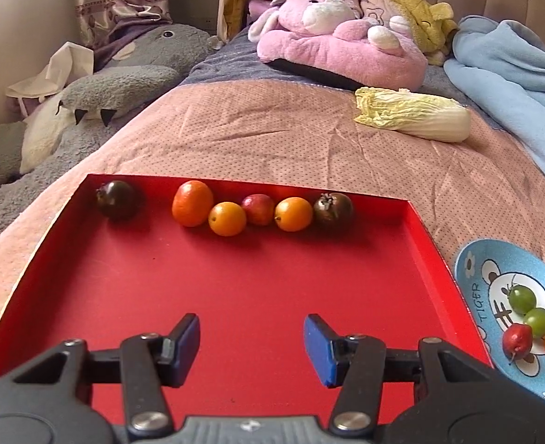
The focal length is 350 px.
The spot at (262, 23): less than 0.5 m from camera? no
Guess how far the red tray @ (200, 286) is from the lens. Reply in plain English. It's about 0.263 m away.
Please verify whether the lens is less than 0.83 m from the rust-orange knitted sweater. There isn't a rust-orange knitted sweater in this view.
